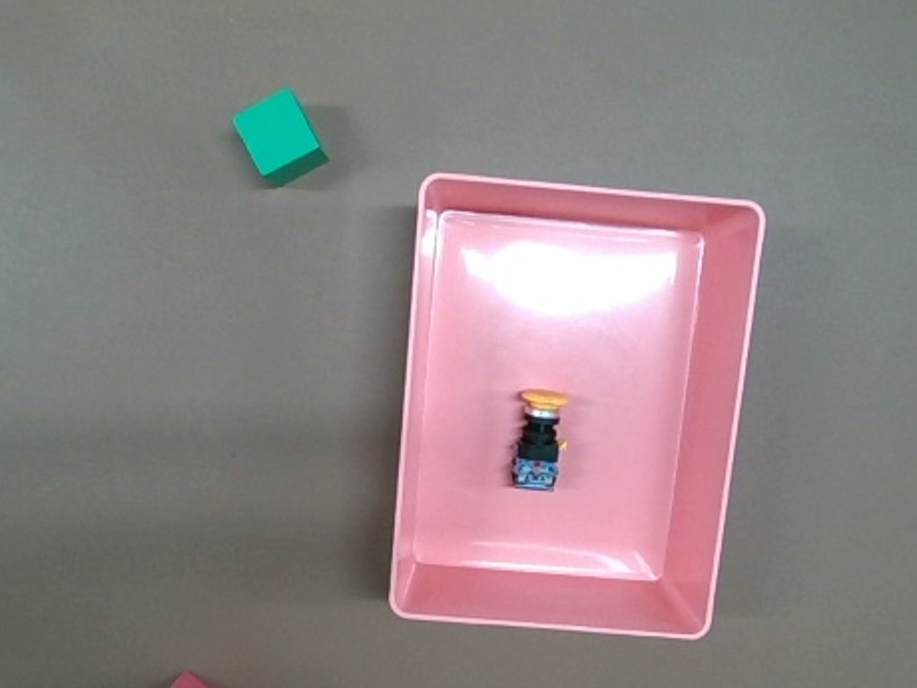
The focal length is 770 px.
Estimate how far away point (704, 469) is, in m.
0.603
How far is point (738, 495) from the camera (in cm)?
66.2
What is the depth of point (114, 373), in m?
0.647
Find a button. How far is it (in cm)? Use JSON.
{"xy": [539, 441], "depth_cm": 62.4}
